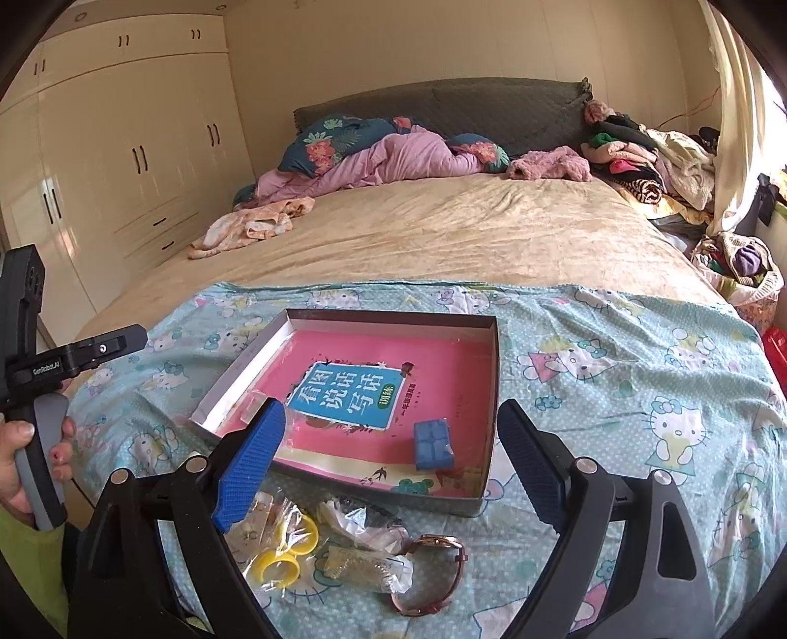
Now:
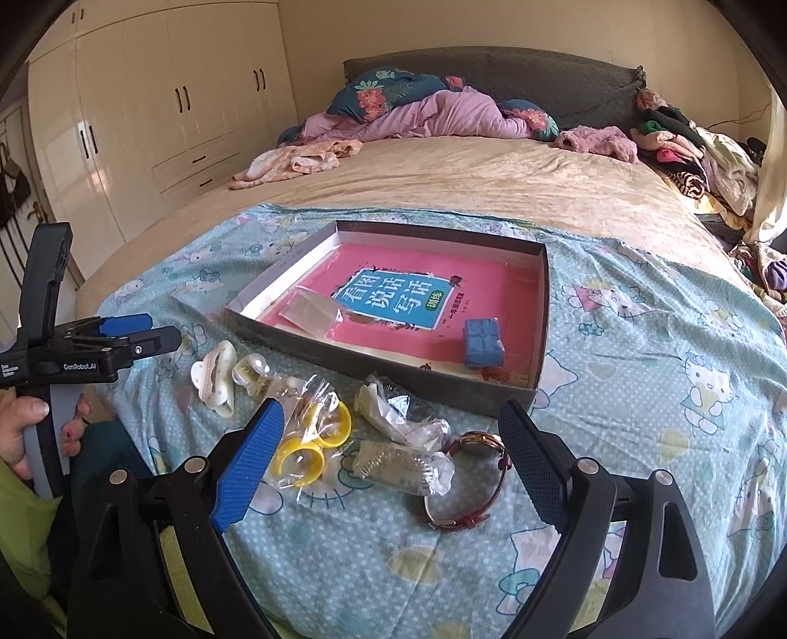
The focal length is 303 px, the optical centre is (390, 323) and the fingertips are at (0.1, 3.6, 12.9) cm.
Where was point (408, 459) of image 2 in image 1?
[370, 566]
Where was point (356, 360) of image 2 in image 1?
[312, 477]
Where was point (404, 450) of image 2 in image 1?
[365, 557]
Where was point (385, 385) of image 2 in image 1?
[341, 500]
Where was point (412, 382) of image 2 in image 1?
[367, 493]
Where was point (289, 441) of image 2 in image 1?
[265, 555]
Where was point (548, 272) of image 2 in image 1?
[499, 348]
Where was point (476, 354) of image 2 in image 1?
[426, 461]
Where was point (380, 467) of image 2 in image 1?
[348, 570]
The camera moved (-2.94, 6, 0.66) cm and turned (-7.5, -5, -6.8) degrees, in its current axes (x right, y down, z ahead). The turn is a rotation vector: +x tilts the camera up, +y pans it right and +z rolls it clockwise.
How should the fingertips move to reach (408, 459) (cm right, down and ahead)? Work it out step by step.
In image 1: (370, 566)
Lens distortion: too large to triangulate
Estimated depth ~ 17.5 cm
Right of the camera ~ 1.1 cm
Down from the camera ~ 8.5 cm
From the fingertips = (right, down, depth) - fingertips = (1.1, 8.5, 17.5) - (0.1, 3.6, 12.9) = (1.0, 4.9, 4.6) cm
Between the fingers? no
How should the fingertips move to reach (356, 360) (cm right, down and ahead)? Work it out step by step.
In image 1: (312, 477)
Lens distortion: too large to triangulate
Estimated depth ~ 22.8 cm
Right of the camera = (x - centre x) * depth / focal length = (356 - 390) * 22.8 / 303 = -2.6 cm
Down from the camera = (y - centre y) * depth / focal length = (360 - 323) * 22.8 / 303 = 2.8 cm
From the fingertips = (right, down, depth) - fingertips = (-2.6, 2.8, 22.8) - (0.1, 3.6, 12.9) = (-2.7, -0.8, 9.9) cm
Between the fingers? no
